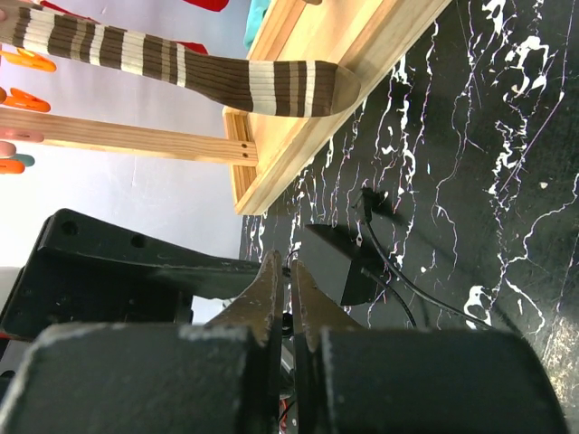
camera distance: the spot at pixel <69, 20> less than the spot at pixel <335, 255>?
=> Yep.
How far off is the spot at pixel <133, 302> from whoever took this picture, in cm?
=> 19.1cm.
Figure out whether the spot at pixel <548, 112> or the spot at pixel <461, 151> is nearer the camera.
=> The spot at pixel <548, 112>.
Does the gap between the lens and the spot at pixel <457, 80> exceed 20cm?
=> Yep.
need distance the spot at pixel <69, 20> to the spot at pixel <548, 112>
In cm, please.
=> 35.8cm.
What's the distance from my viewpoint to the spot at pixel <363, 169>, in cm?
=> 41.4cm.
